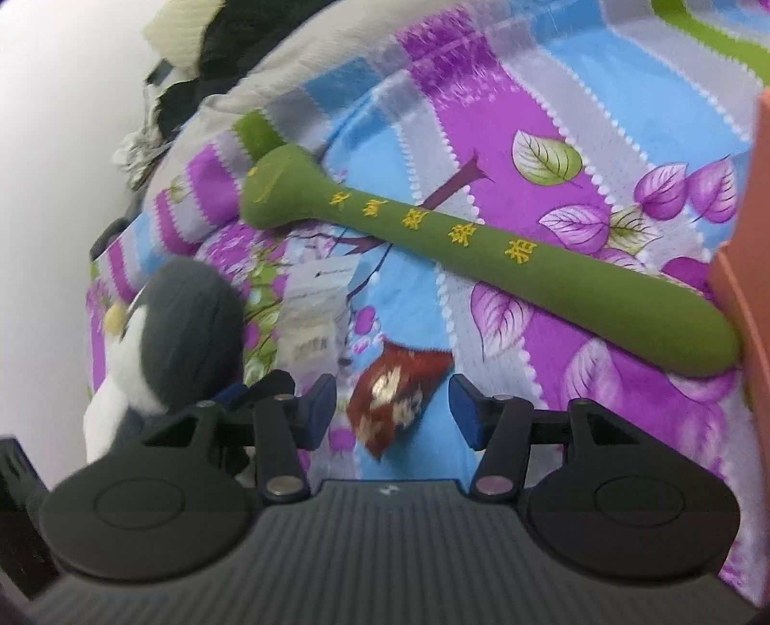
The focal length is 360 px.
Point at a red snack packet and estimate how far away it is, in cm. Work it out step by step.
Position in the image: (397, 387)
Endpoints: (363, 372), (421, 411)
Size in pixels = √((421 - 363)² + (411 - 372)²) = 70 px
Real size ≈ 4.2 cm
Distance = focal length × real size / size in pixels = 360 × 4.2 / 70 = 21.6 cm
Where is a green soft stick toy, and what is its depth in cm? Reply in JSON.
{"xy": [661, 322], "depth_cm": 12.8}
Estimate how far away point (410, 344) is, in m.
0.22
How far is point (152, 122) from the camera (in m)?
1.27
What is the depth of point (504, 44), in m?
0.26
